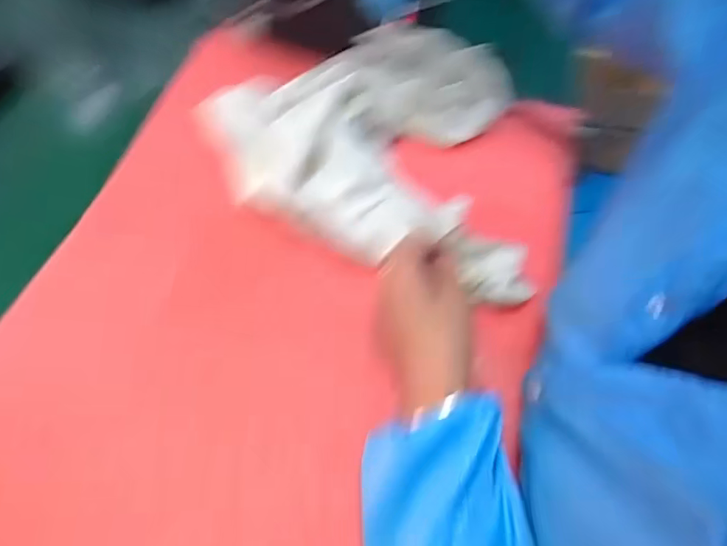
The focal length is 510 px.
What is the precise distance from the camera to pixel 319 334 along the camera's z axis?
17.54 inches

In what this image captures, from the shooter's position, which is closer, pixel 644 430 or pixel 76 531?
pixel 644 430

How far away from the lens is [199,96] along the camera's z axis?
1.850 feet

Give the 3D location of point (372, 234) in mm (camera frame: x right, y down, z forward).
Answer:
(8, -33, 442)

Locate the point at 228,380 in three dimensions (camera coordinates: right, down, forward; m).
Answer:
(-0.113, 0.090, 0.429)

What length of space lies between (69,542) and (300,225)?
28.1cm

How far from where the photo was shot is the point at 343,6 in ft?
1.816

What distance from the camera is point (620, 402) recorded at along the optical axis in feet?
0.801

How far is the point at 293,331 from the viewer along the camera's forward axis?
1.457ft

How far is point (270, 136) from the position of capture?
1.613 ft

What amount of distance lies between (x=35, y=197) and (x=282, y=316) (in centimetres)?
36.8

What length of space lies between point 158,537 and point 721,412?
1.158ft

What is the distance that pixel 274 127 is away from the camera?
499 mm

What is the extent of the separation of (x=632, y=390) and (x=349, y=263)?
25.3 centimetres

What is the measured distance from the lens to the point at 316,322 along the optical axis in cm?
44.6

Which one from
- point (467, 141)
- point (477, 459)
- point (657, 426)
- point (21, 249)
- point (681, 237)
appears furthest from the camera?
point (21, 249)

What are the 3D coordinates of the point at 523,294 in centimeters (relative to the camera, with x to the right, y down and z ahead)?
(13.3, 1.8, 42.8)

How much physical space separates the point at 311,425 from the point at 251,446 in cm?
5.1

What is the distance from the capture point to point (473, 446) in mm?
306

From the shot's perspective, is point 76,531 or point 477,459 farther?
point 76,531

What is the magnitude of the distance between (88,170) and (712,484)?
66.0 cm

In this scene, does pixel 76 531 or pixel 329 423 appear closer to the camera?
pixel 76 531

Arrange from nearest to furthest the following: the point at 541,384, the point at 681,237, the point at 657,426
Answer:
the point at 657,426 < the point at 681,237 < the point at 541,384
